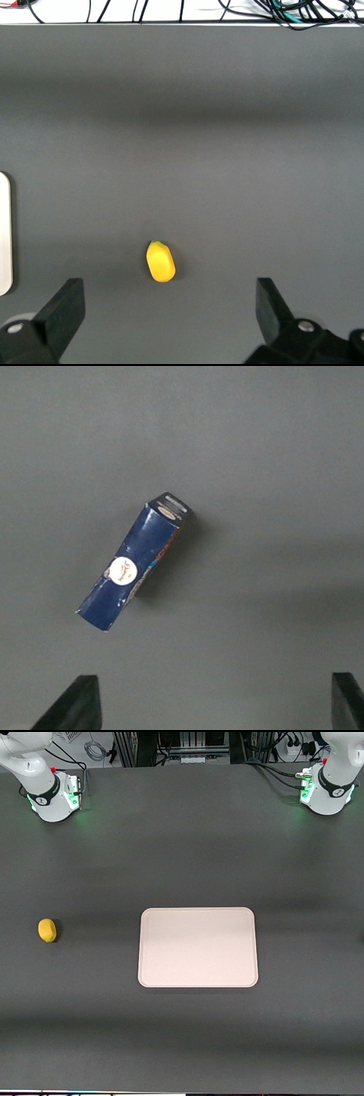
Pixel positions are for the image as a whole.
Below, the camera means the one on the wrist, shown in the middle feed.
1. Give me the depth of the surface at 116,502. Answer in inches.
20.8 inches from the camera.
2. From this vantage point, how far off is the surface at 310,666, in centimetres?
Close to 55.4 centimetres.
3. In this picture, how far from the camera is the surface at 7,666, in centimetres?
I'd say 61.6 centimetres.
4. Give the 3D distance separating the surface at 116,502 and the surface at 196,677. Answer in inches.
Straight line: 10.8 inches.
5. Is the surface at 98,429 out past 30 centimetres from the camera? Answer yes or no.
yes
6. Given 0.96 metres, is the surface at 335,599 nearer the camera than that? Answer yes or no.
yes
